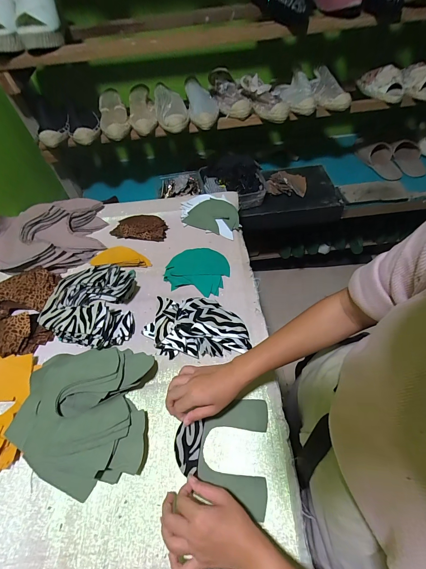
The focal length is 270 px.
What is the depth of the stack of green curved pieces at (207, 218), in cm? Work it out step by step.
Opposite edges: (188, 211), (239, 228)
Real span ≈ 14.0 cm
Span in pixels = sqrt((239 - 188)^2 + (228 - 211)^2) = 54 px
Distance = focal length * real span / span in pixels = 270 * 14.0 / 54 = 70.0 cm
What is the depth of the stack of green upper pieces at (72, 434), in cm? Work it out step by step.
Opposite edges: (82, 352), (82, 502)
Real span ≈ 25.1 cm
Span in pixels = 502 - 352 = 150 px
Distance = focal length * real span / span in pixels = 270 * 25.1 / 150 = 45.2 cm
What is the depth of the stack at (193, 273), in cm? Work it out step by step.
Opposite edges: (164, 274), (230, 274)
Real span ≈ 15.4 cm
Span in pixels = 230 - 164 = 66 px
Distance = focal length * real span / span in pixels = 270 * 15.4 / 66 = 63.0 cm
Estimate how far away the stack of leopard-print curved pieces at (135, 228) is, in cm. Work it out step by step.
Opposite edges: (110, 232), (166, 237)
Real span ≈ 14.7 cm
Span in pixels = sqrt((166 - 110)^2 + (237 - 232)^2) = 56 px
Distance = focal length * real span / span in pixels = 270 * 14.7 / 56 = 70.9 cm
